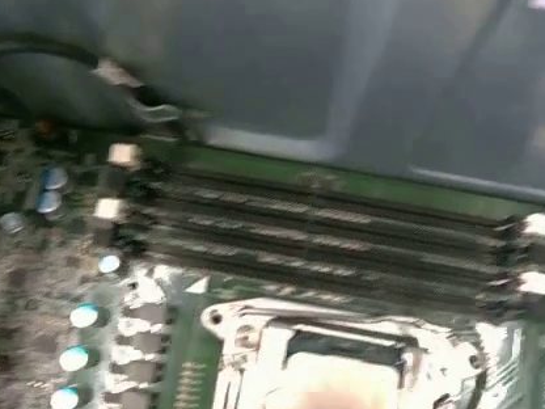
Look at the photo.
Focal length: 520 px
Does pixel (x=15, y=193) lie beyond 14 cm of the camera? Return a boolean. True
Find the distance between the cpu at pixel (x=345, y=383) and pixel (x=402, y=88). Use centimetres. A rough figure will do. 10 cm
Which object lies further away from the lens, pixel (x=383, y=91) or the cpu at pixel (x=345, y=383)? The cpu at pixel (x=345, y=383)
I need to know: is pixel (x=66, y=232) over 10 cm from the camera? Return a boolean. True
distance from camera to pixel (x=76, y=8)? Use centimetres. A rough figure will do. 14 cm
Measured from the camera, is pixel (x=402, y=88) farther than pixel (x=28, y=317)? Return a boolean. False
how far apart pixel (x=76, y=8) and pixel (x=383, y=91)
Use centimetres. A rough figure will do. 8 cm
